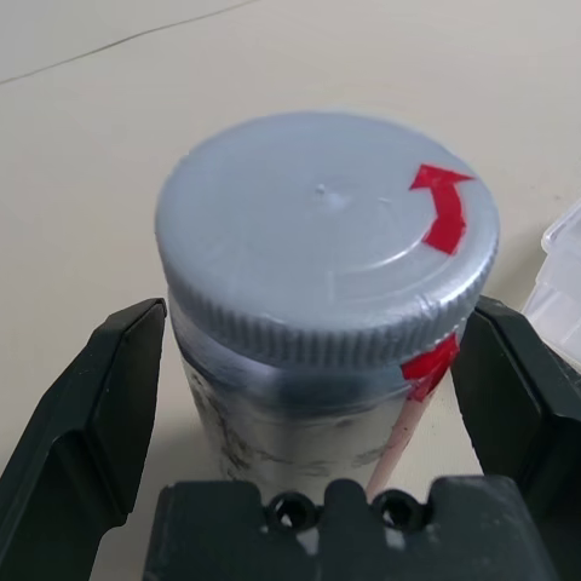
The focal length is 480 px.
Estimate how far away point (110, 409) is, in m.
0.083
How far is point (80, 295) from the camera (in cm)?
19.0
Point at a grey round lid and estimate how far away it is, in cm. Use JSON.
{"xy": [327, 239], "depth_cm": 6.1}
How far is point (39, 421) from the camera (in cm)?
7.6
